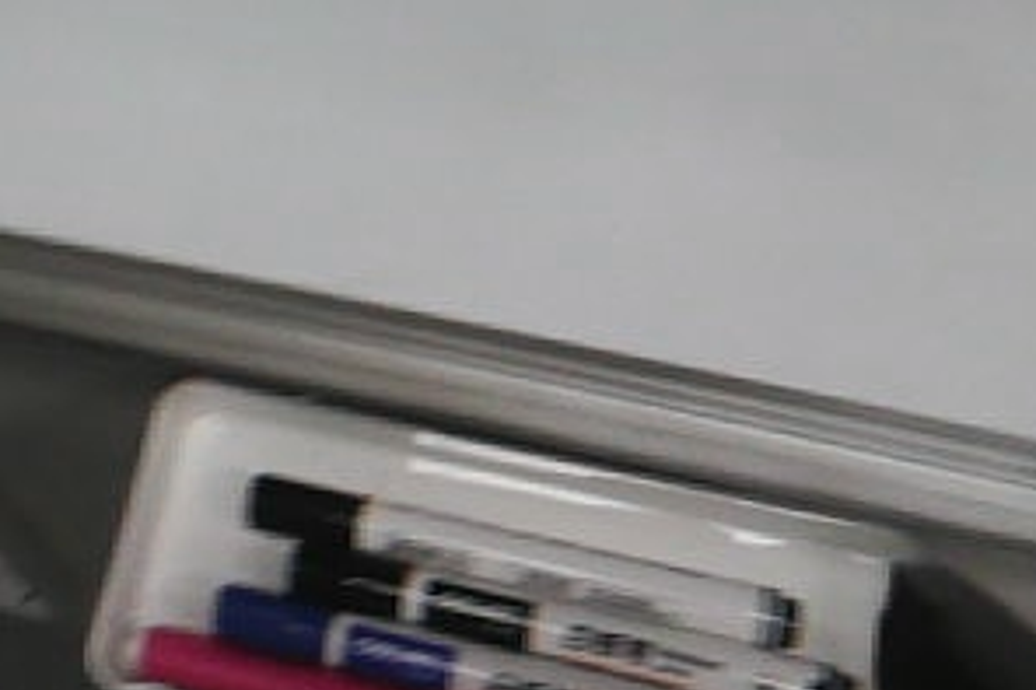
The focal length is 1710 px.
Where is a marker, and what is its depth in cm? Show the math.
Pixel: (757, 618)
Edges: (251, 497), (800, 626)
Apparent size = √((800 - 251)² + (626 - 497)²) = 564 px
Actual size ≈ 14.4 cm
Depth = focal length · actual size / apparent size = 1710 · 14.4 / 564 = 43.7 cm
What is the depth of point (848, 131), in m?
0.269
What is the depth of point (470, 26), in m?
0.278
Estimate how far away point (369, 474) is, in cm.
44.8
